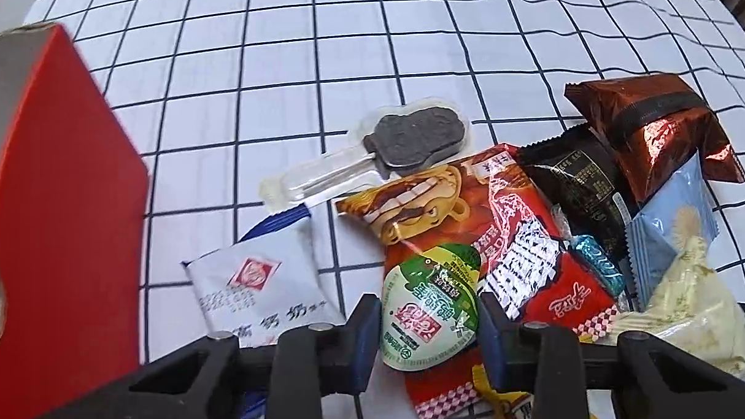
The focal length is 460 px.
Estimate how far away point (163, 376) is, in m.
0.08
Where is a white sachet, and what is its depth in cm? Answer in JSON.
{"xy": [261, 284], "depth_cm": 17.9}
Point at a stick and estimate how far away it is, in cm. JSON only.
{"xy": [414, 139], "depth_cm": 23.5}
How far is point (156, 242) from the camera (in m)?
0.20
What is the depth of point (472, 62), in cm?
28.1
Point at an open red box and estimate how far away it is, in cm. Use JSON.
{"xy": [58, 216], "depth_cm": 12.0}
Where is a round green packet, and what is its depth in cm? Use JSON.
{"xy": [426, 302], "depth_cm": 13.9}
